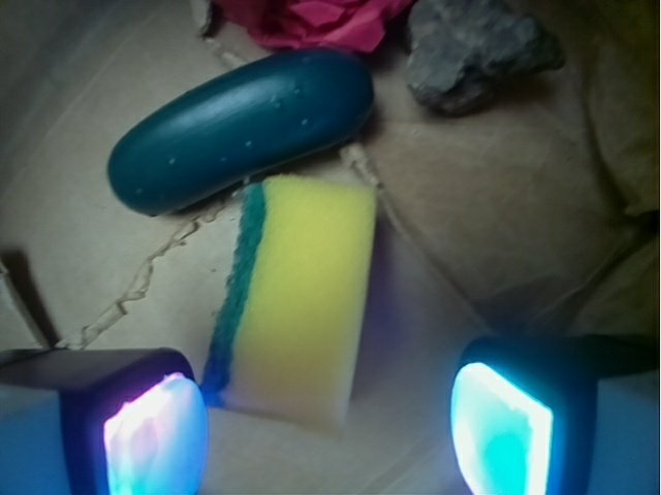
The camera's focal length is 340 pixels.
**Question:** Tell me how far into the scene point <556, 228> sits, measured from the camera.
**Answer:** about 8.9 cm

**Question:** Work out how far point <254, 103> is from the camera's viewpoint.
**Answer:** about 7.4 cm

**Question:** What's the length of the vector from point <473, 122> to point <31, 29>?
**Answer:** about 14.2 cm

